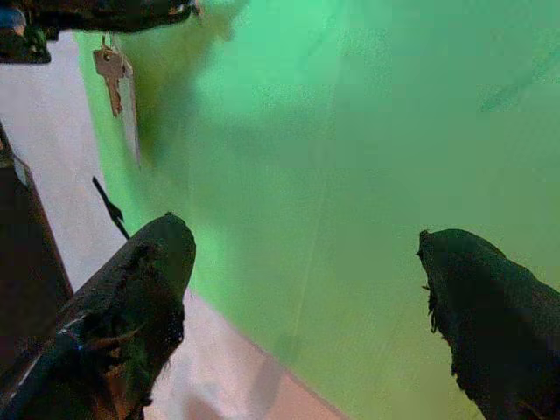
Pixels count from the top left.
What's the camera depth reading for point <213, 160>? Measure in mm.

Approximately 256 mm

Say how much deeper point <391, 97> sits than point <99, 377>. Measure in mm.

Approximately 94 mm

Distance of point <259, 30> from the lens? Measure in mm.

Approximately 186 mm

